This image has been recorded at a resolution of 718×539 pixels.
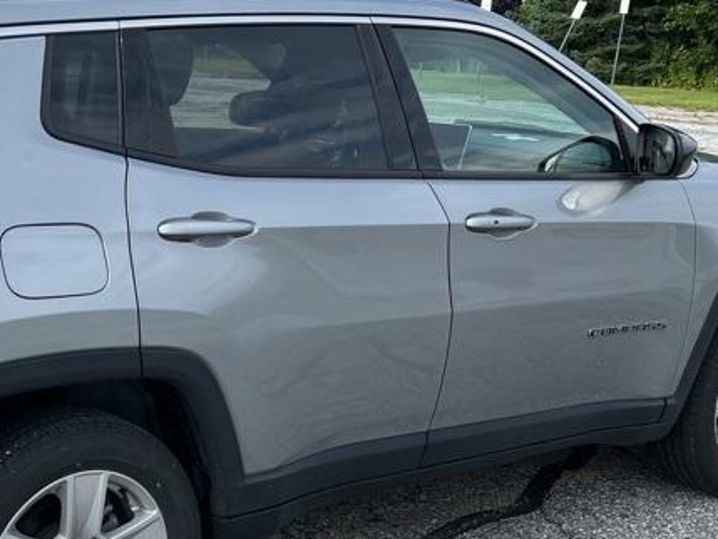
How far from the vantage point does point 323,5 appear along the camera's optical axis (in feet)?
11.3

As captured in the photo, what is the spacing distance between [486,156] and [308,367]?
100 cm

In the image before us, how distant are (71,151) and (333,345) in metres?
0.90

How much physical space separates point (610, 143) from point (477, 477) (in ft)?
4.55

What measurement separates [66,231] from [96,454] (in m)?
0.52

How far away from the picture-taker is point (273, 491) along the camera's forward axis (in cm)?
319

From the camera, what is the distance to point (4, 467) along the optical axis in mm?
2611

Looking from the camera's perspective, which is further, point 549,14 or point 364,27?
point 549,14

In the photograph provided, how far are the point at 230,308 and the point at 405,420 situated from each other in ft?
2.55

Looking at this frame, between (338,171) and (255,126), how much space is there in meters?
0.27

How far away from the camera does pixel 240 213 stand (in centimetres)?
301

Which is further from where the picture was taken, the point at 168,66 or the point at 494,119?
the point at 494,119

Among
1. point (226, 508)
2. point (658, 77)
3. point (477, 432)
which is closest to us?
point (226, 508)

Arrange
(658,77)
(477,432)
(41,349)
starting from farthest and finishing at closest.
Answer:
1. (658,77)
2. (477,432)
3. (41,349)

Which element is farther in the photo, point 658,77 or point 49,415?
point 658,77

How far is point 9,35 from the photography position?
2.74 m

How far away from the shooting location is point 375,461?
3.45m

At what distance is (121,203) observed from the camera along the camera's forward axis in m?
2.80

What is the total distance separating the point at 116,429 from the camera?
110 inches

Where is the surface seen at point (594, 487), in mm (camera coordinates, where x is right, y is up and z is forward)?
(862, -815, 4633)

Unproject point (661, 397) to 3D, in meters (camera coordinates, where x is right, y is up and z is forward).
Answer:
(1.00, -0.44, 4.26)

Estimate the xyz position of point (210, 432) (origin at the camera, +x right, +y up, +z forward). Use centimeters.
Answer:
(-37, -41, 300)

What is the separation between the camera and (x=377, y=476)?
11.4ft
